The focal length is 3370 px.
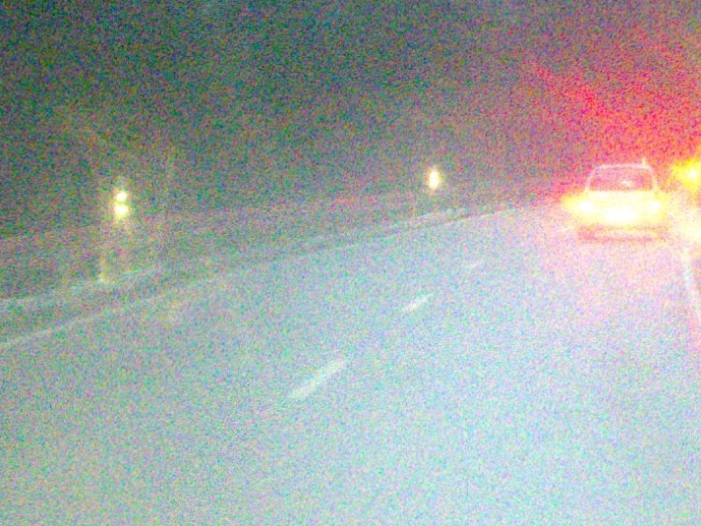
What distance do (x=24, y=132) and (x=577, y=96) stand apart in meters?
8.07

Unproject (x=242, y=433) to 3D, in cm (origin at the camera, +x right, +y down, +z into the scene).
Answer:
(-57, 90, 1798)

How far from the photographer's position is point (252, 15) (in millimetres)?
63522

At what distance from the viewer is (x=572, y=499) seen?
14959 mm

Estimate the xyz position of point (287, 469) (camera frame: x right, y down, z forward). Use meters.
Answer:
(-0.31, 1.01, 16.62)

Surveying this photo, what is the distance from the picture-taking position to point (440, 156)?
7990 cm

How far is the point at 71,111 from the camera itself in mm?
47997

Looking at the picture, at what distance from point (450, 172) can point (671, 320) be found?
113 feet

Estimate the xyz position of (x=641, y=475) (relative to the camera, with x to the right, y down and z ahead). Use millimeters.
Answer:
(1353, 983, 15646)

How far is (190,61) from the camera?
62.7 meters

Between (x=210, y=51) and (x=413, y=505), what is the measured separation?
4892 centimetres

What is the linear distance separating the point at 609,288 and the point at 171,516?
31.6 m

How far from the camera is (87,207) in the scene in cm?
4781

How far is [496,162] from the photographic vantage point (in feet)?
261

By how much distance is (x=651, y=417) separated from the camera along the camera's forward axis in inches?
1791

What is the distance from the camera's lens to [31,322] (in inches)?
1147
